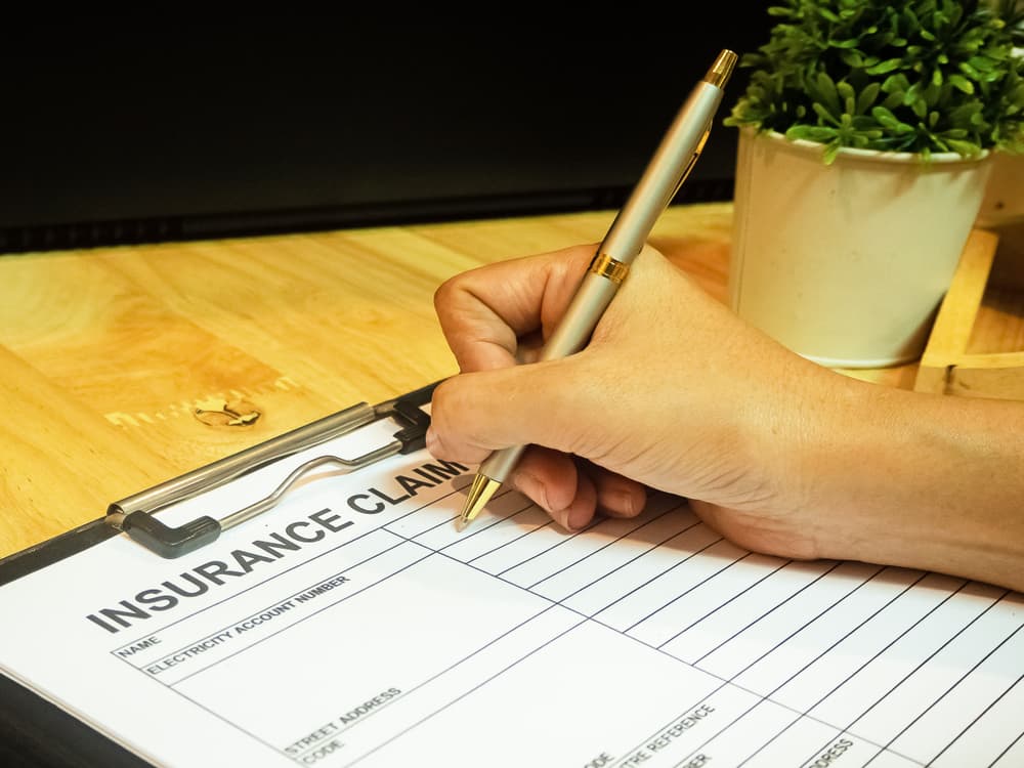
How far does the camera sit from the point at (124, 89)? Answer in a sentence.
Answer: From the lens, the point at (124, 89) is about 64.1 cm away.
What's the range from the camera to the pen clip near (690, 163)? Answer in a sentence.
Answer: The distance from the camera to the pen clip near (690, 163) is 49.3 cm.
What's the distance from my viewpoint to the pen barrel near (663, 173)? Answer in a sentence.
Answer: In this image, the depth of the pen barrel near (663, 173) is roughly 48.8 cm.
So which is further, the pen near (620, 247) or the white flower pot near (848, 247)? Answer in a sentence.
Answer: As for the pen near (620, 247) and the white flower pot near (848, 247), the farther away is the white flower pot.
